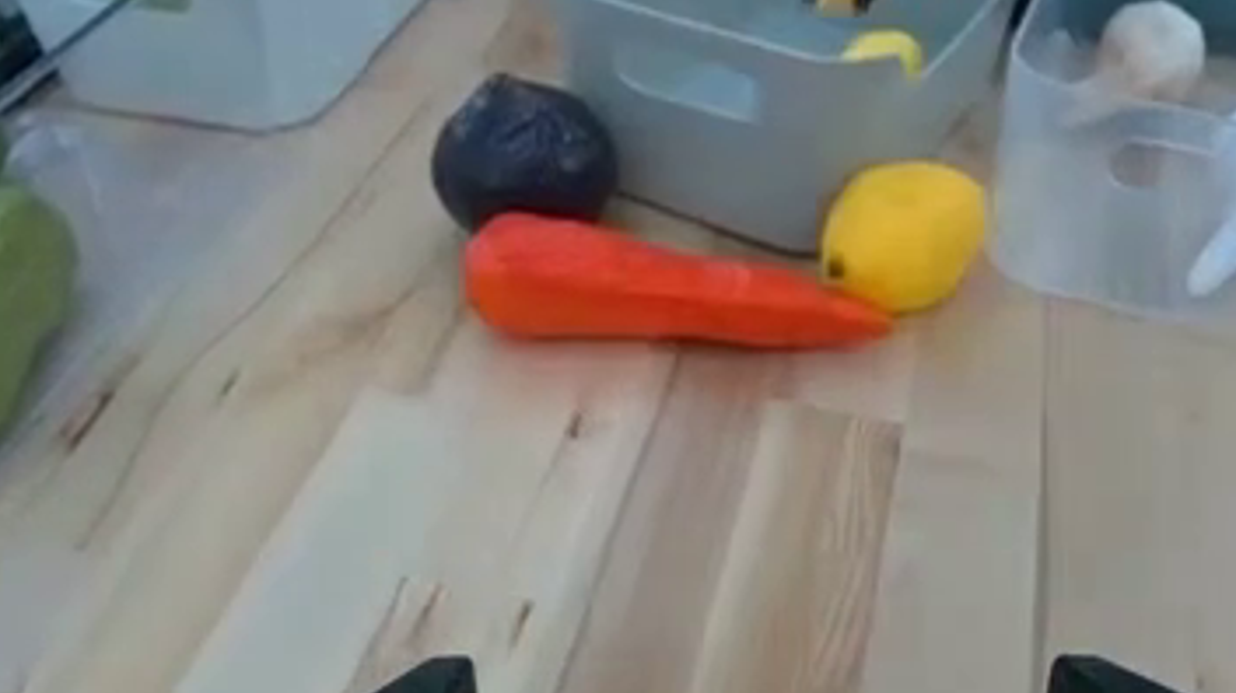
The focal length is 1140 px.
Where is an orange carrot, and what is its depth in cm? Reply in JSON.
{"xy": [558, 278], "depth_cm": 37.0}
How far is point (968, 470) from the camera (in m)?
0.355
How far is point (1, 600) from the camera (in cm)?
31.8
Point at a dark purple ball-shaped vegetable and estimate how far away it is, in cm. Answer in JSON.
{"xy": [526, 152], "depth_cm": 38.7}
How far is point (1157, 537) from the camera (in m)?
0.337
